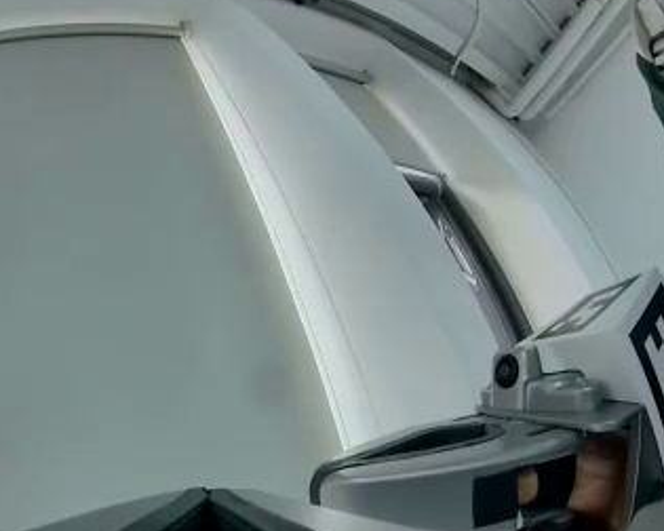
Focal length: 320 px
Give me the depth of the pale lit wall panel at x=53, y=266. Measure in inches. 12.7
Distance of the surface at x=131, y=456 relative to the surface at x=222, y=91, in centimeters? 77.7
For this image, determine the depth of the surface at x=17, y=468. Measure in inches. 6.9
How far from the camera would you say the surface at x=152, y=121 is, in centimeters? 58.4
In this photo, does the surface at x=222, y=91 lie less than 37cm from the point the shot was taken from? Nope
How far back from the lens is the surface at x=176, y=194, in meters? 0.497
